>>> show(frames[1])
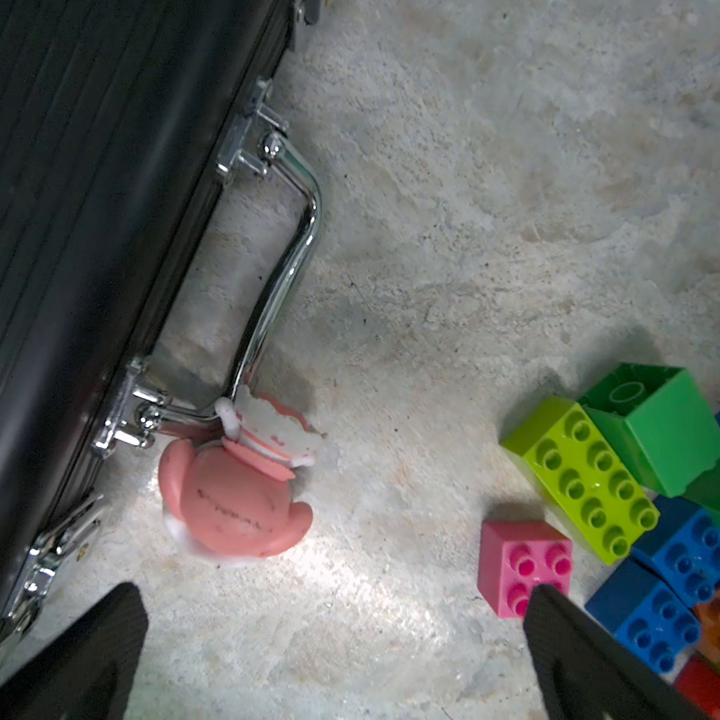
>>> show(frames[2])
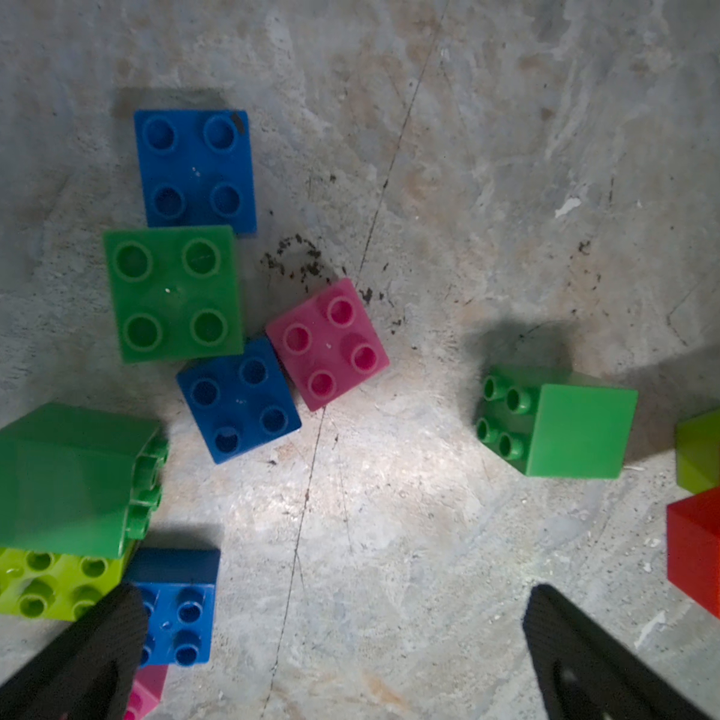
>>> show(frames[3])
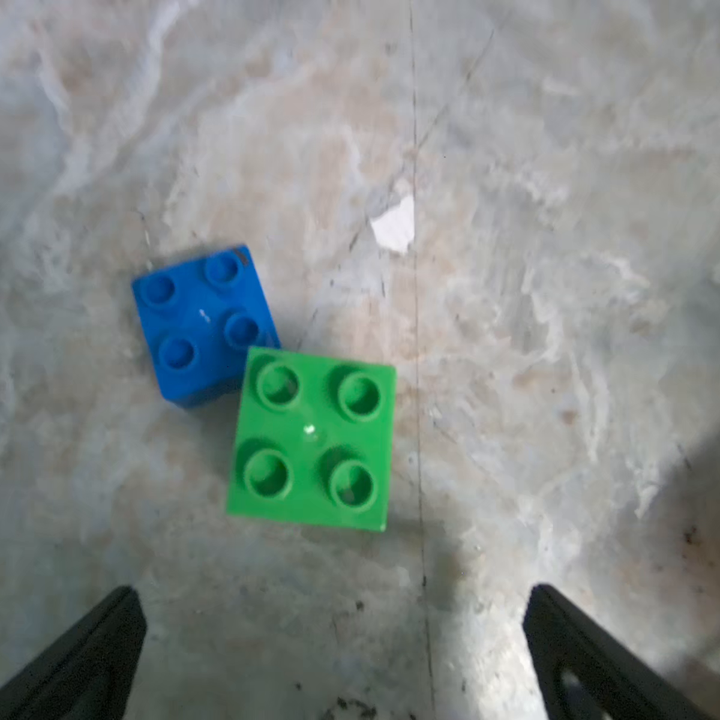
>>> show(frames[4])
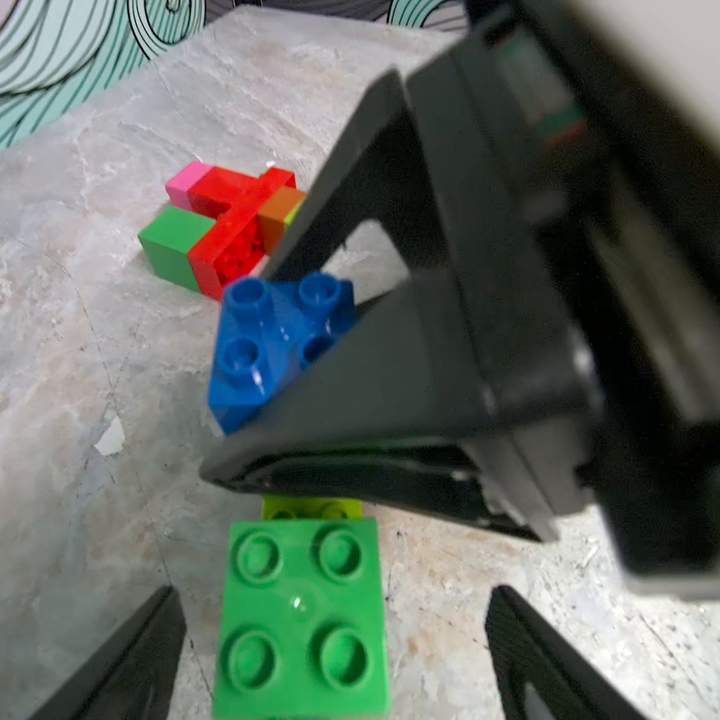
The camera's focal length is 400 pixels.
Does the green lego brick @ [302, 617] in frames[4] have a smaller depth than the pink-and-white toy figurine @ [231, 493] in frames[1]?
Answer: Yes.
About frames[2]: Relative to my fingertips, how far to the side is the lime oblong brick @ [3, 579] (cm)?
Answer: 10.8 to the left
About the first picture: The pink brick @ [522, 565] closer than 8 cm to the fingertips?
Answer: No.
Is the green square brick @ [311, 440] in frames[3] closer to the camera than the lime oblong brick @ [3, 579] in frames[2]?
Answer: Yes.
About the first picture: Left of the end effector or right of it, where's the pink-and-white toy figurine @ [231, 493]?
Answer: left
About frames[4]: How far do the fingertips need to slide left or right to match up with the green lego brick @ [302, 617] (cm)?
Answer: 0.7 to the left
